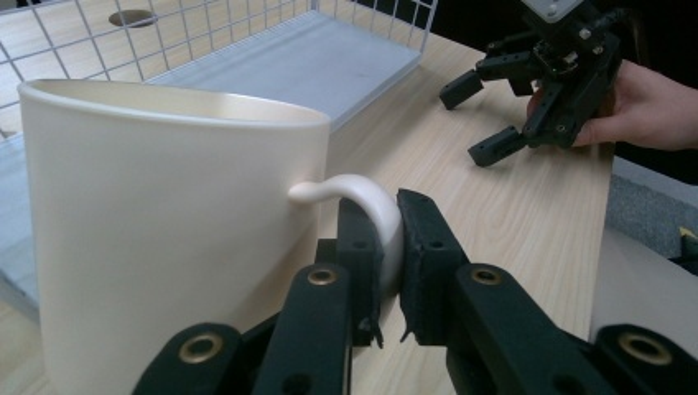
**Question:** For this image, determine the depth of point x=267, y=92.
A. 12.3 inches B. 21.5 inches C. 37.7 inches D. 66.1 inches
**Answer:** A

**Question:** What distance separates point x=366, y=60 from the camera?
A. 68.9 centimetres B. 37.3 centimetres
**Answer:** B

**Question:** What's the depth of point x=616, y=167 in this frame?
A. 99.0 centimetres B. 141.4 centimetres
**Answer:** B

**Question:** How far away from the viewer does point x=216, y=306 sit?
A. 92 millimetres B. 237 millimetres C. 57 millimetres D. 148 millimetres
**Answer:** A

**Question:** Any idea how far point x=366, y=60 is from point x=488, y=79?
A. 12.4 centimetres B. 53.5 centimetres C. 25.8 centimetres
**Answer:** A

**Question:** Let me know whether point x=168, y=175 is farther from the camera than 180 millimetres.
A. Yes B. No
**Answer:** B

